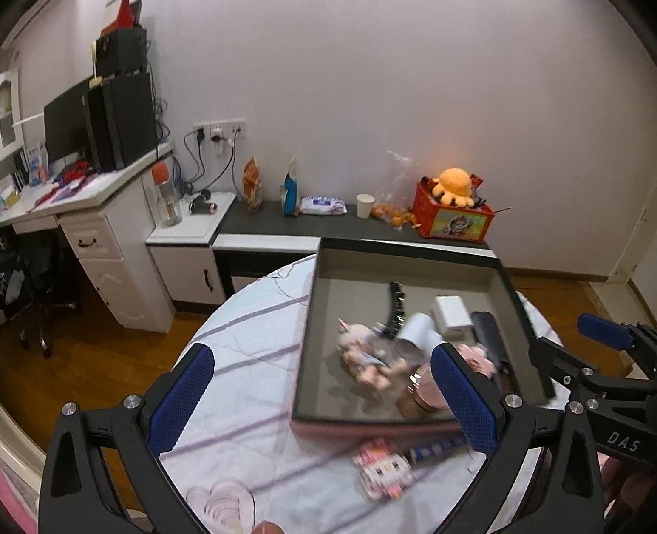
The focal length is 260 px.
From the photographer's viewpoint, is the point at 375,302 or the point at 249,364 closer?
the point at 249,364

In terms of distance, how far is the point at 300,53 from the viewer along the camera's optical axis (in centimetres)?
76.2

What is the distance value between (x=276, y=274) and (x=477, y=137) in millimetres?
1136

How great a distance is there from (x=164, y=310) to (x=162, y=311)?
0.041 feet

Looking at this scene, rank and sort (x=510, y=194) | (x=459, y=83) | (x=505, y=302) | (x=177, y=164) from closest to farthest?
(x=505, y=302), (x=459, y=83), (x=177, y=164), (x=510, y=194)

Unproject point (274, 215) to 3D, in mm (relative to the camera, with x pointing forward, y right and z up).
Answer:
(1084, -229, 220)

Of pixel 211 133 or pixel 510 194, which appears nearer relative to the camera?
pixel 211 133

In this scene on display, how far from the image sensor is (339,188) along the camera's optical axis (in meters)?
1.154

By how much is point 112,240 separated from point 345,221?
2.981 feet

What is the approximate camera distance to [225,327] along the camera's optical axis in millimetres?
295

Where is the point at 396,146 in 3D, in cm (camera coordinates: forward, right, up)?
(102.0, 29.4, 51.8)

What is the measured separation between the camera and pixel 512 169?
40.80 inches

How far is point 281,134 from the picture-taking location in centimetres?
99.1

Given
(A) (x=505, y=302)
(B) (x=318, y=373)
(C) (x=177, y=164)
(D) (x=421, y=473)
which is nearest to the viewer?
(D) (x=421, y=473)

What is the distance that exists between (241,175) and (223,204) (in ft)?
0.540

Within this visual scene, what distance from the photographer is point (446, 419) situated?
0.574 feet

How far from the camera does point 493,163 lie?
103.3 cm

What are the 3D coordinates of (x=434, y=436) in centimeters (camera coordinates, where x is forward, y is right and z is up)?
(19.9, 10.3, -16.2)

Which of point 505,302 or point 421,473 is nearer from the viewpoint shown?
point 421,473

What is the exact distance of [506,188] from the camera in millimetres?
1112

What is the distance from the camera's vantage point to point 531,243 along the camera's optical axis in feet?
4.429

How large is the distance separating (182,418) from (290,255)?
0.882 metres

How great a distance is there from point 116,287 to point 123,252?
0.215 metres
